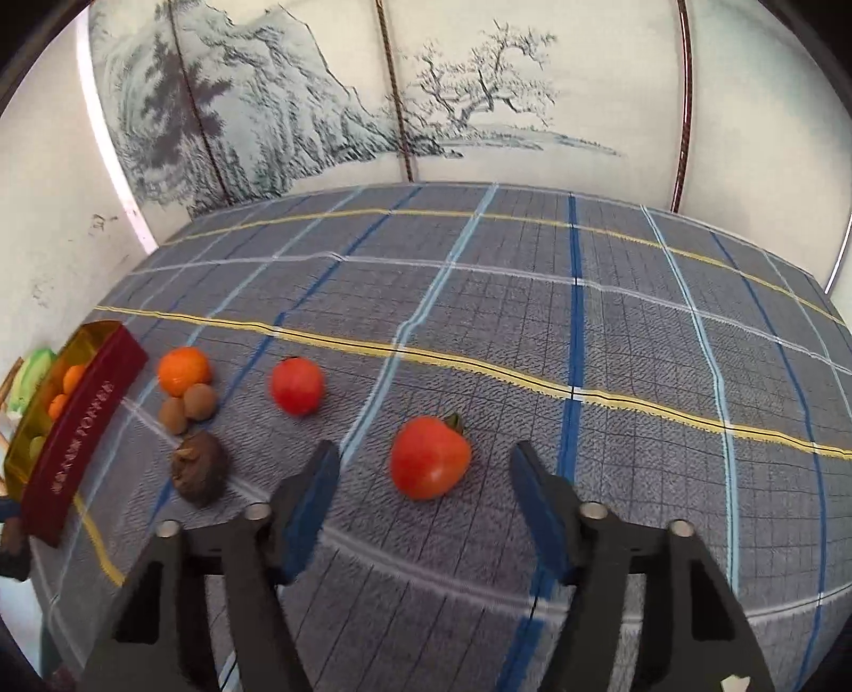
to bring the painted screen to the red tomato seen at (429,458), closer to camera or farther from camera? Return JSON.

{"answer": "closer"}

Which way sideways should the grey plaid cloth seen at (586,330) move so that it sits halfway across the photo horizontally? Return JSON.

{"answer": "left"}

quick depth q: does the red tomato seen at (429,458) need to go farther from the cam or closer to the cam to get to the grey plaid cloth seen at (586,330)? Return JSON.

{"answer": "farther"}

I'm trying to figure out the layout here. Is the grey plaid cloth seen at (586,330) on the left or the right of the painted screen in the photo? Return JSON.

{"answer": "right"}

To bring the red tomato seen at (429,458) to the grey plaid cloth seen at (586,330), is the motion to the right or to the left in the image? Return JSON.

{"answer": "right"}

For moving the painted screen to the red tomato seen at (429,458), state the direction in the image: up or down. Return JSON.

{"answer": "down"}

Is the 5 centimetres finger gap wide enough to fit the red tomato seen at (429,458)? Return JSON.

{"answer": true}

